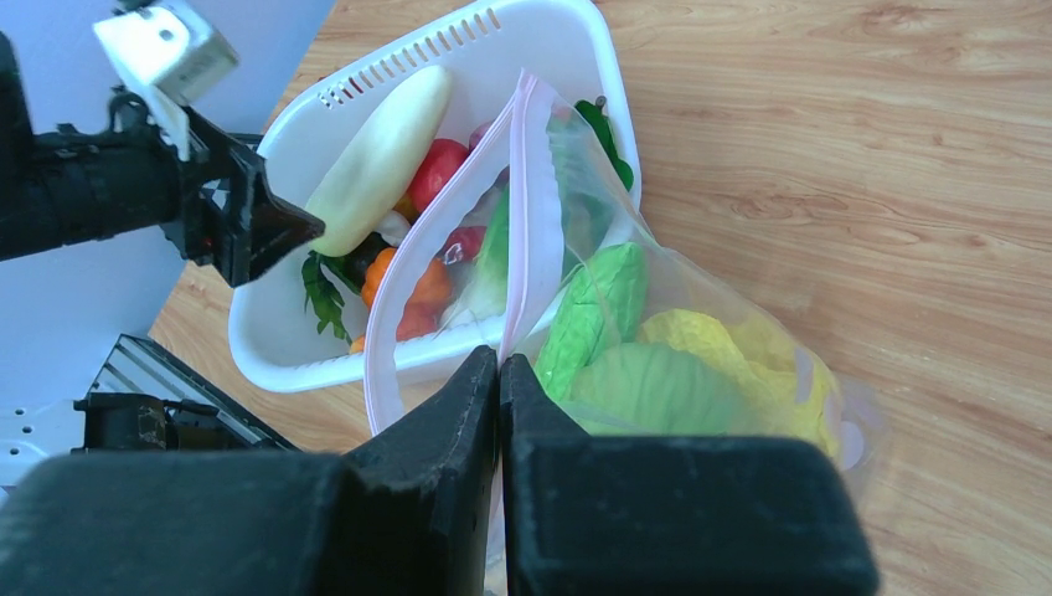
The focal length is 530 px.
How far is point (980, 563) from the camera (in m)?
0.302
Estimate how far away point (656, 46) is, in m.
0.526
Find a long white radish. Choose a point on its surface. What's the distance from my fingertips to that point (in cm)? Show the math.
Where the fingertips would meet: at (499, 359), depth ≈ 14.9 cm
Long white radish: at (360, 191), depth ≈ 45.8 cm
Forward = object depth − fingertip depth = 45.8 − 14.9 = 30.9 cm
Right of the fingertips ≈ -13.2 cm
Down from the fingertips ≈ -10.7 cm
Total distance = √(forward² + right² + down²) = √(30.9² + (-13.2)² + (-10.7)²) = 35.3 cm
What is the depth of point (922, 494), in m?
0.323
